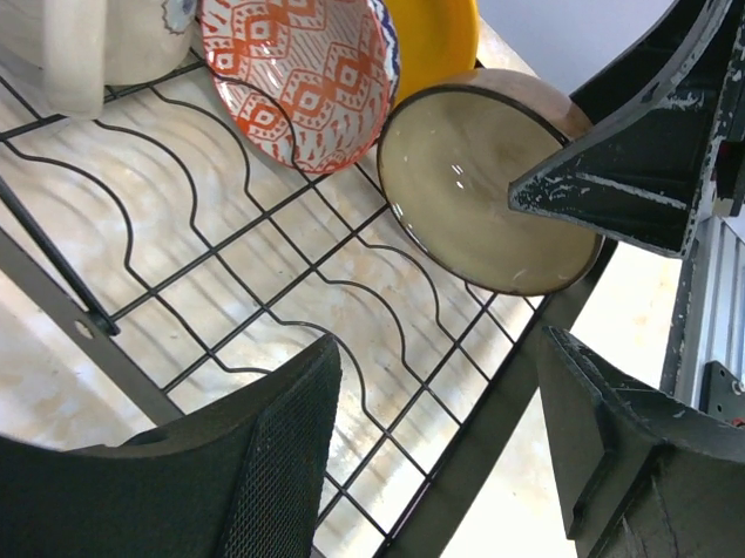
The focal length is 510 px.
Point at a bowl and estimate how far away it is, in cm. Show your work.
Location: (476, 129)
Opposite edges: (477, 69), (497, 291)
Size in the image = sqrt((497 - 477)^2 + (291 - 69)^2) = 223 px
Real size ≈ 12.9 cm
Distance from the camera = focal length * real size / size in the image = 510 * 12.9 / 223 = 29.5 cm
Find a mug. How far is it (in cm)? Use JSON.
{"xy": [100, 41], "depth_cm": 18.5}
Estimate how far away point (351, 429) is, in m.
0.28
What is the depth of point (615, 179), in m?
0.21
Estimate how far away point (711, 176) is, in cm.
19.6
